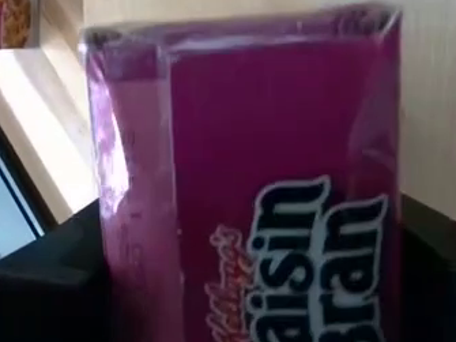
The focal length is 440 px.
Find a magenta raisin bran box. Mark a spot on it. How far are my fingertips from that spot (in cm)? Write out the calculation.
Where the fingertips would meet: pixel (253, 184), depth ≈ 11.0 cm
Magenta raisin bran box: pixel (244, 105), depth ≈ 5.9 cm
Ahead = object depth - fingertip depth = 5.9 - 11.0 = -5.1 cm
Right of the fingertips ≈ -0.6 cm
Down from the fingertips ≈ -1.9 cm
Straight-line distance = √(ahead² + right² + down²) = √((-5.1)² + (-0.6)² + (-1.9)²) = 5.5 cm
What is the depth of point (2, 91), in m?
0.448
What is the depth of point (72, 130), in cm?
41.6
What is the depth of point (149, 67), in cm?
5.9
